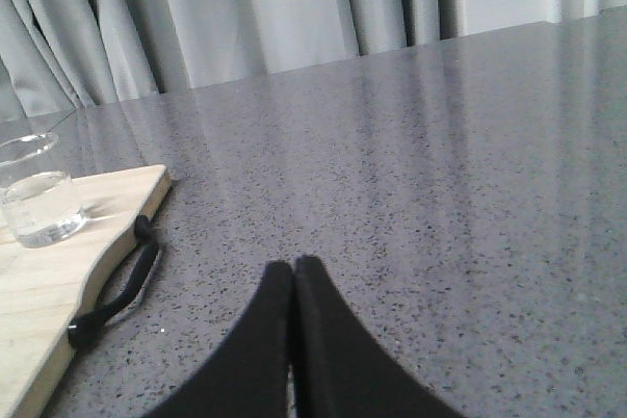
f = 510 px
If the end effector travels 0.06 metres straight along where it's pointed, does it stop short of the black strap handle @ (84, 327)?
yep
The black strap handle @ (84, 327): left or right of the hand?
left
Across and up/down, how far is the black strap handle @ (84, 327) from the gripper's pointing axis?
0.102 metres to the left; 0.092 metres down
